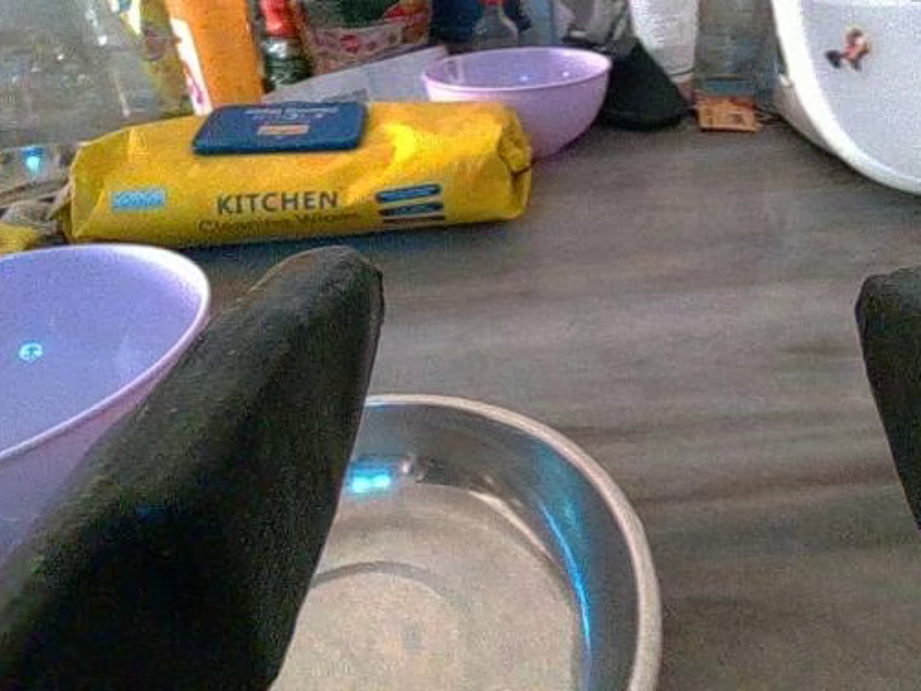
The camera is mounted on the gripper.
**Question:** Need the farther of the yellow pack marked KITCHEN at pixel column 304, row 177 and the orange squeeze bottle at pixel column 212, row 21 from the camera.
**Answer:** the orange squeeze bottle

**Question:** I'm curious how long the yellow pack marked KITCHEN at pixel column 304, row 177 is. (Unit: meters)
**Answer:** approx. 0.238 metres

